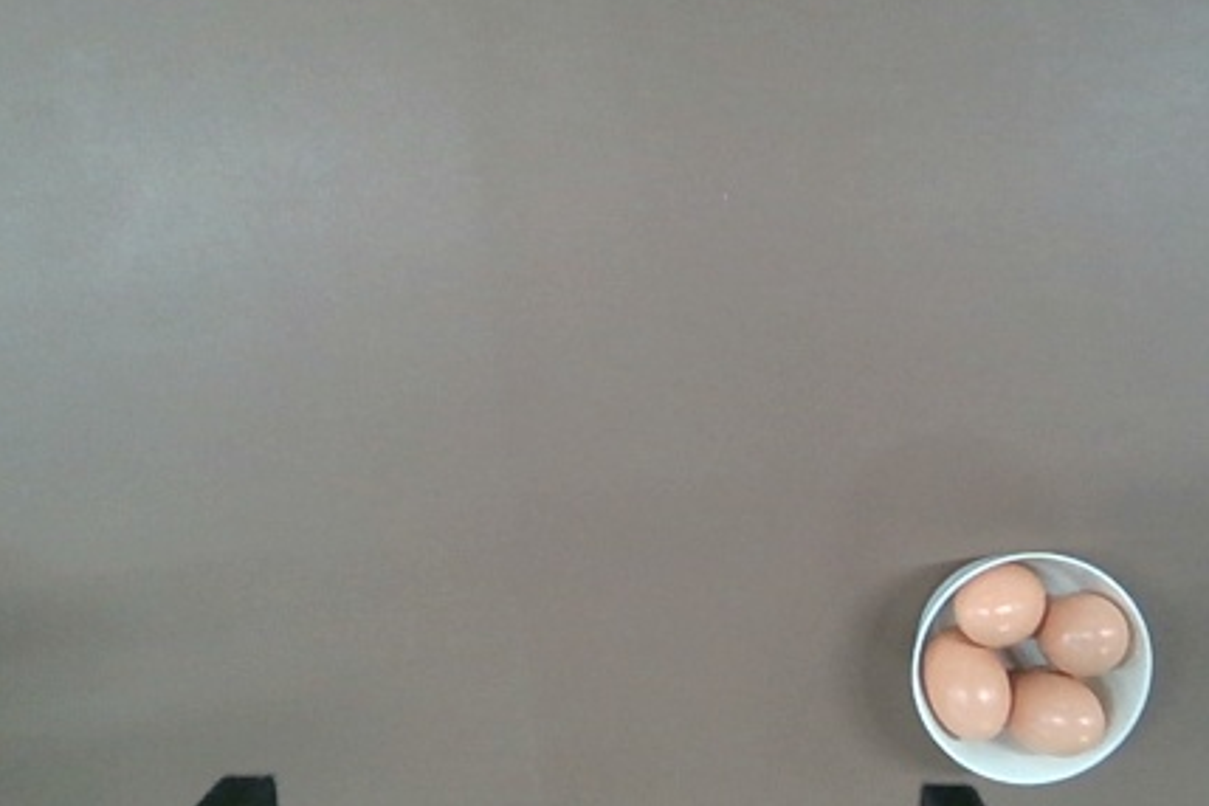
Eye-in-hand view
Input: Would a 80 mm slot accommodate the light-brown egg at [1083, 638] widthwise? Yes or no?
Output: yes
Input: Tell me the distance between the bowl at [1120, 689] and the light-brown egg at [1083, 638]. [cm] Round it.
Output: 4 cm
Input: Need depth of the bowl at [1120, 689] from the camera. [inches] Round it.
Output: 21 in
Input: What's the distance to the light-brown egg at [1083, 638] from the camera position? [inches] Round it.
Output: 21 in
